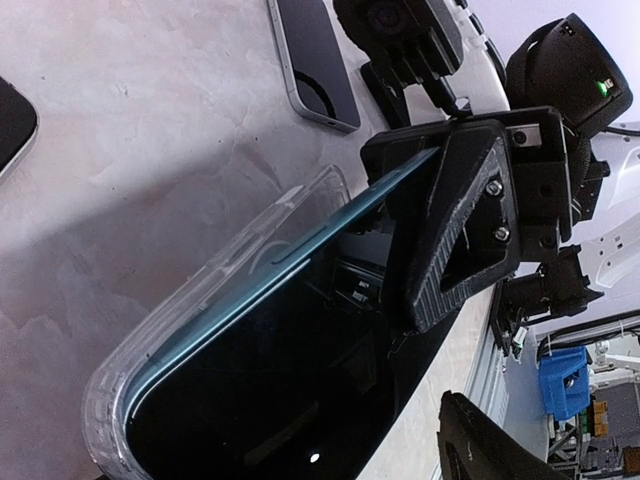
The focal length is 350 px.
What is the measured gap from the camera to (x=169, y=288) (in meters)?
0.119

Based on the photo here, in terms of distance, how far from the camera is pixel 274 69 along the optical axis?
205 millimetres

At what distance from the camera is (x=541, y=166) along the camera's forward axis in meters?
0.126

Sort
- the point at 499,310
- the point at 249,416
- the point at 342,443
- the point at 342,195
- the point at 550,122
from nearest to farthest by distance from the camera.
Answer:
the point at 249,416 < the point at 342,443 < the point at 550,122 < the point at 342,195 < the point at 499,310

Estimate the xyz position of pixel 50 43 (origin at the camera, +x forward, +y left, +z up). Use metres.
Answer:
(0.096, 0.108, 0.079)

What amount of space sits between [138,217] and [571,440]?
13.625 feet

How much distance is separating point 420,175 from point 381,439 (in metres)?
0.086

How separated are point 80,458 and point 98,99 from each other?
0.127 meters

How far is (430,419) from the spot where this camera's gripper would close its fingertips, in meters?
0.181

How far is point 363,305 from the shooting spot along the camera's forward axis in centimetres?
8.9

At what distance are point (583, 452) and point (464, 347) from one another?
3715mm

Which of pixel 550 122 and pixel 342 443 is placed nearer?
pixel 342 443

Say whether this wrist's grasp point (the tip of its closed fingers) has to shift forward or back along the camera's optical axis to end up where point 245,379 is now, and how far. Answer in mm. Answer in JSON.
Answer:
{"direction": "back", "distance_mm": 34}

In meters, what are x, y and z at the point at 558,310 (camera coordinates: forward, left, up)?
(0.409, -0.330, -0.097)

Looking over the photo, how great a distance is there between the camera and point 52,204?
92 millimetres

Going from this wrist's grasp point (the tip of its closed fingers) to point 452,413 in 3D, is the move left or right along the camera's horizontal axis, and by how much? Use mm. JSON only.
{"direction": "right", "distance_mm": 35}

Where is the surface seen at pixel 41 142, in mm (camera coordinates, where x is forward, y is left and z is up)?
(91, 96, 34)

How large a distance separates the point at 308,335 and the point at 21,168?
0.345ft

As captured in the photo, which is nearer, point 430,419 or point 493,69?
point 493,69

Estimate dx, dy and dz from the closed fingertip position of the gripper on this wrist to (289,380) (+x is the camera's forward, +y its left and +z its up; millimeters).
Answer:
(-27, 8, 22)

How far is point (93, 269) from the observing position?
9.9cm

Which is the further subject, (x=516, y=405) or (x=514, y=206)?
(x=516, y=405)

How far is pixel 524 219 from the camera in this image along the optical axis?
13.9cm

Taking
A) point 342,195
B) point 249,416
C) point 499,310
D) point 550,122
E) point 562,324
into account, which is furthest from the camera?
point 562,324

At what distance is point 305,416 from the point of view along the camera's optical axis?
0.071m

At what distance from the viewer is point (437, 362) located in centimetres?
26.3

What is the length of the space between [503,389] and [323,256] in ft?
1.411
